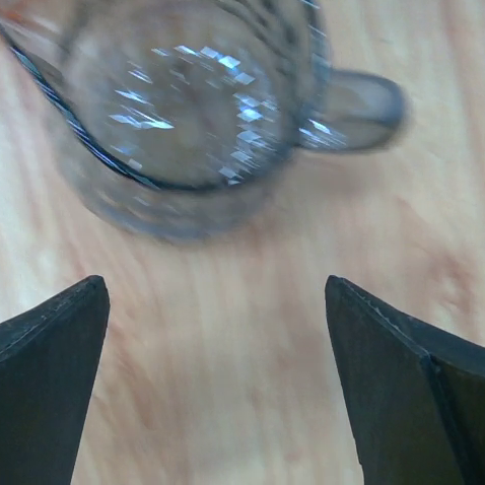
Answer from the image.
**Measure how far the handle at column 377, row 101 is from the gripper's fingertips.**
14.6cm

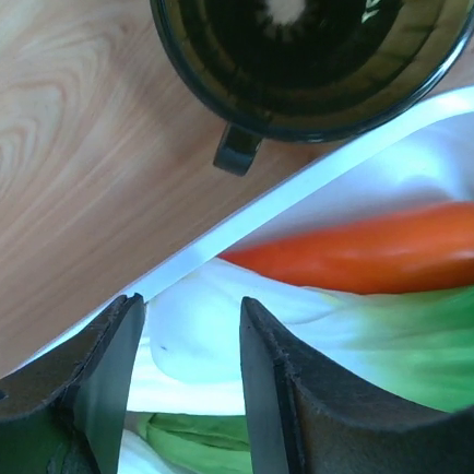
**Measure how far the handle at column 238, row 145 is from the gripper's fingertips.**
6.6cm

